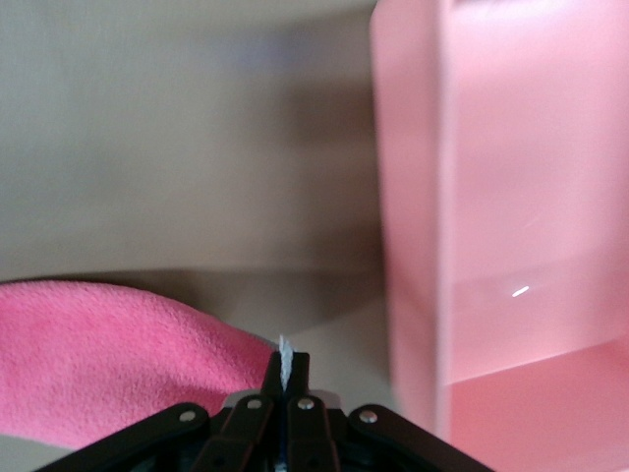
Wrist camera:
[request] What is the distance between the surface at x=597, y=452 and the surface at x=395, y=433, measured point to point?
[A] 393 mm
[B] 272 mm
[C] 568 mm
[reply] B
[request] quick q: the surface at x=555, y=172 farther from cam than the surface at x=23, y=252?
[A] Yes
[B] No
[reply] A
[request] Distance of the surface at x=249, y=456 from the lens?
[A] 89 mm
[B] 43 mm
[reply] A
